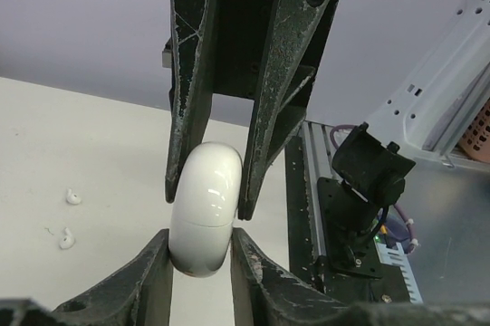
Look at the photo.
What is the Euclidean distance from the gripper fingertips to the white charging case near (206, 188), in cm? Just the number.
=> 4.4
